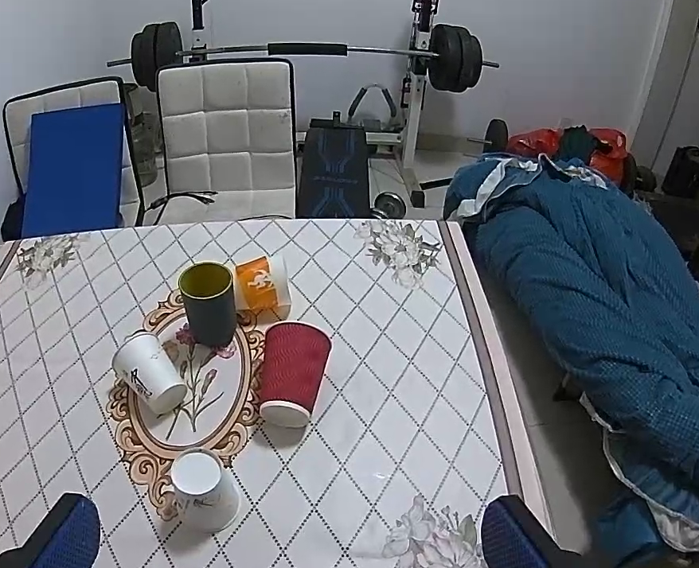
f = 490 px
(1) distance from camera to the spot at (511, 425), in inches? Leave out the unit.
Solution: 24.0
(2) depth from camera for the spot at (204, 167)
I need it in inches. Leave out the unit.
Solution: 56.7
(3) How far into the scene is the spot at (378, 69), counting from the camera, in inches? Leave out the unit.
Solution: 92.3
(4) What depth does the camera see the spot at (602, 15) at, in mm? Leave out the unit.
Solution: 2161
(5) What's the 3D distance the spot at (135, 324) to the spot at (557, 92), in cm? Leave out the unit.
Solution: 265.6
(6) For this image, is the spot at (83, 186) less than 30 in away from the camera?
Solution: no
